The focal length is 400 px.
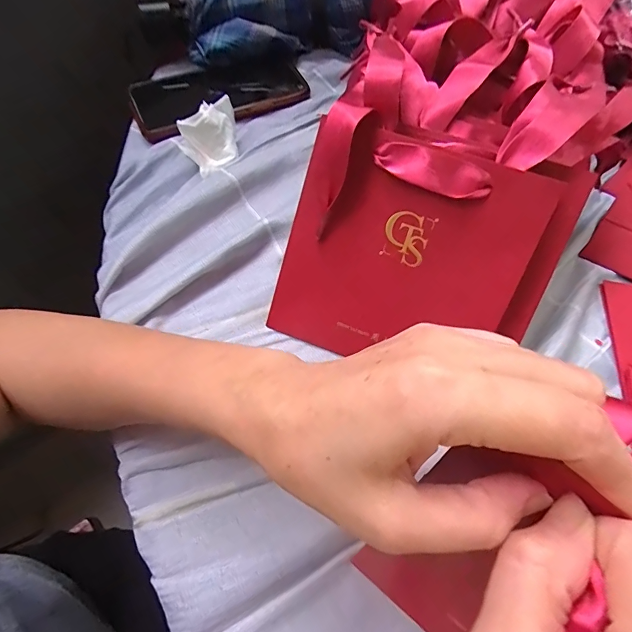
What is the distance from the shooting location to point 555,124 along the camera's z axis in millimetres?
211

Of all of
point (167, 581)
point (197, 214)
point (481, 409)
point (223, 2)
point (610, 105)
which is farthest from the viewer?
point (223, 2)

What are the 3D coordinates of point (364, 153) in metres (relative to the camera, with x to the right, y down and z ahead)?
(0.027, -0.091, 0.222)

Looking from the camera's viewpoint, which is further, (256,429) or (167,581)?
(167,581)

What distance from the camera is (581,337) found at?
0.920ft

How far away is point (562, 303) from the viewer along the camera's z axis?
0.292 metres

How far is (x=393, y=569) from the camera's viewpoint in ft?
0.693

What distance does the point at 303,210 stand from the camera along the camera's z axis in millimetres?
247

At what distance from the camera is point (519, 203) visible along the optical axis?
0.219 m

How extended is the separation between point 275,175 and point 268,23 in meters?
0.177

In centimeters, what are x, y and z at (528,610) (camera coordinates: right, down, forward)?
(5.7, 7.9, 10.6)

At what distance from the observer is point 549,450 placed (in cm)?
10.5

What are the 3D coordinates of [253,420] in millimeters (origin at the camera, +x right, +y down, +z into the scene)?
(-23, 39, 148)

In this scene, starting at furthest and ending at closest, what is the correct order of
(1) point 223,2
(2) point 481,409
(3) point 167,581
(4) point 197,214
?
1. (1) point 223,2
2. (4) point 197,214
3. (3) point 167,581
4. (2) point 481,409

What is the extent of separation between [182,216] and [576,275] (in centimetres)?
30.8

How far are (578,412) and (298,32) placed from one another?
0.439m

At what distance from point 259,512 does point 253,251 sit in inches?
7.07

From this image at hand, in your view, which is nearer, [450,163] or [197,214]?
[450,163]

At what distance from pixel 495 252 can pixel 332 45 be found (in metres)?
0.336

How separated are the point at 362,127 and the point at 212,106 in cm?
17.3

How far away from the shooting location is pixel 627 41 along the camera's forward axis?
1.042ft

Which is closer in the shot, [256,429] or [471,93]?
[256,429]

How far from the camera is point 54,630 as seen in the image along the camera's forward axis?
290 millimetres
